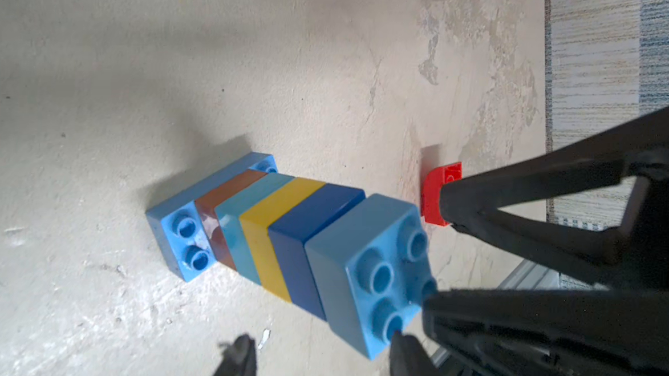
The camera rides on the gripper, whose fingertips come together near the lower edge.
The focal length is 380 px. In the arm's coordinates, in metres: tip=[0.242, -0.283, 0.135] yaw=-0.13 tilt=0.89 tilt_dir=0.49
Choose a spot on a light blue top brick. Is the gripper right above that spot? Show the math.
Light blue top brick: at (368, 274)
Going straight down, the gripper lands at: (156, 258)
Gap right in the picture ≈ 0.012 m
Gap up in the picture ≈ 0.017 m, after correcting for the viewing angle (in raw pixels, the point is below the landing spot)
Picture right, in the arm's axes = (cos(yaw), sin(yaw)) = (cos(-0.13), sin(-0.13)) = (0.992, -0.130)
Picture up, in the arm's axes = (-sin(yaw), cos(yaw)) = (0.130, 0.992)
Move = gap right × picture right + gap up × picture up = 0.012 × (0.992, -0.130) + 0.017 × (0.130, 0.992) = (0.014, 0.015) m
New position = tip + move = (0.242, -0.283) + (0.014, 0.015) = (0.256, -0.268) m
Length of the move = √(0.014² + 0.015²) = 0.021 m
Lined up (within 0.02 m)? 0.021 ≥ 0.02, so no
